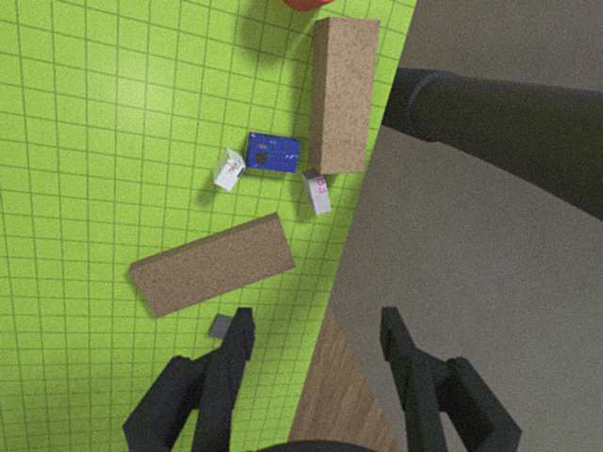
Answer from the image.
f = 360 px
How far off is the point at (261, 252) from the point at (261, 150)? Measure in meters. 0.141
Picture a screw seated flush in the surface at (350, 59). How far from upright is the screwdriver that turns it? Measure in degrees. 0
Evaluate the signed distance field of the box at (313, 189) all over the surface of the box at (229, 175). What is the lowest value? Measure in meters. 0.081
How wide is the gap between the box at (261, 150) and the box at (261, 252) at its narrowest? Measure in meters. 0.063
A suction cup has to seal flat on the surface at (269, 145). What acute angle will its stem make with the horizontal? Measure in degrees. 90
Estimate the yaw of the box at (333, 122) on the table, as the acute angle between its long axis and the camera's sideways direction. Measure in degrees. 88
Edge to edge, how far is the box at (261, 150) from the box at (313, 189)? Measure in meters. 0.016
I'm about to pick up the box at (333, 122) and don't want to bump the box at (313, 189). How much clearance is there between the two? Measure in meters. 0.008
